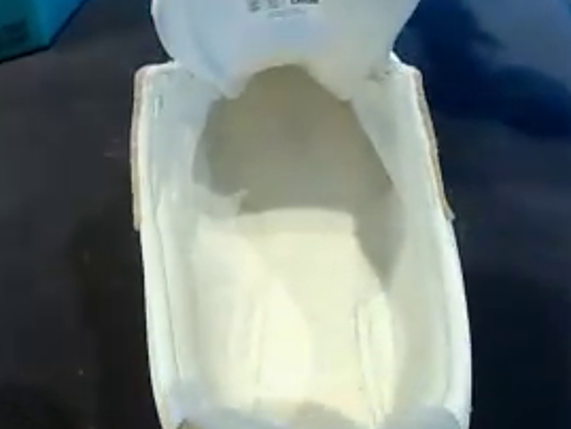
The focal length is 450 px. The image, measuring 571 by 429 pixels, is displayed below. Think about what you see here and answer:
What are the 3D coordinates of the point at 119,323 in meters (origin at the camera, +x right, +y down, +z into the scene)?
(-0.078, 0.047, 0.194)

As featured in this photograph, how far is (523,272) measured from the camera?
211mm

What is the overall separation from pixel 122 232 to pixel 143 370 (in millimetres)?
78

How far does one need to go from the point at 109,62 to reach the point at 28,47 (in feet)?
0.363

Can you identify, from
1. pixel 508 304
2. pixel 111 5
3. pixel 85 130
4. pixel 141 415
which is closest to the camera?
pixel 141 415

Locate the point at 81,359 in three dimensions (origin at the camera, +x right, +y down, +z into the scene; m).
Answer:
(-0.095, 0.061, 0.183)

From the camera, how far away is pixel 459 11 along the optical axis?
1.334 ft

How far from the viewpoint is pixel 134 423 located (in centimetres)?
16.5

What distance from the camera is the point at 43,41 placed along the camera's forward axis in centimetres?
36.1

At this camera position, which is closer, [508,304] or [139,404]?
[139,404]

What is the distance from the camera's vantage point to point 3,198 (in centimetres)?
24.8

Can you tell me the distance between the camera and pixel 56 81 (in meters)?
0.327

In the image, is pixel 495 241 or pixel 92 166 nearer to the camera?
pixel 495 241

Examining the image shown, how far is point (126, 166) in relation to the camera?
25.7 cm

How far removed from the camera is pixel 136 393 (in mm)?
173

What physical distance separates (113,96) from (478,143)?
25.4 cm

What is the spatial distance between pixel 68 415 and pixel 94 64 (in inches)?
10.94

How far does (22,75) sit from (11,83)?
0.040 feet

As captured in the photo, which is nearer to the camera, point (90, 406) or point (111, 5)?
point (90, 406)

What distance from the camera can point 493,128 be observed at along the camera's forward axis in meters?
0.284

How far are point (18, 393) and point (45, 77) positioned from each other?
0.268 meters

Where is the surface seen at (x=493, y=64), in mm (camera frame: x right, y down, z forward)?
(170, -136, 341)

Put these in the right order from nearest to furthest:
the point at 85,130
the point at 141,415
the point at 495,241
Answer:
the point at 141,415, the point at 495,241, the point at 85,130
